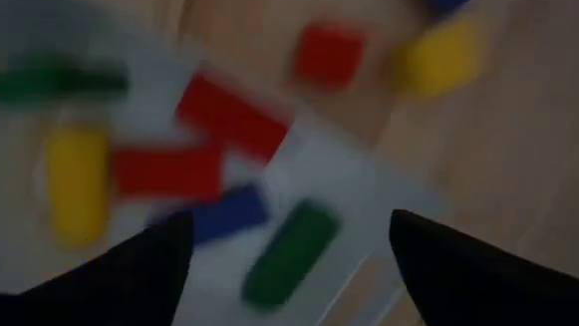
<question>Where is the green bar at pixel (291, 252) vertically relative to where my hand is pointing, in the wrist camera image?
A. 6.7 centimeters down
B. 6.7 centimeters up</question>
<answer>A</answer>
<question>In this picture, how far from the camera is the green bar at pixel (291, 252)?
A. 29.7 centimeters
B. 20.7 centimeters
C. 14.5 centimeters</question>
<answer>B</answer>
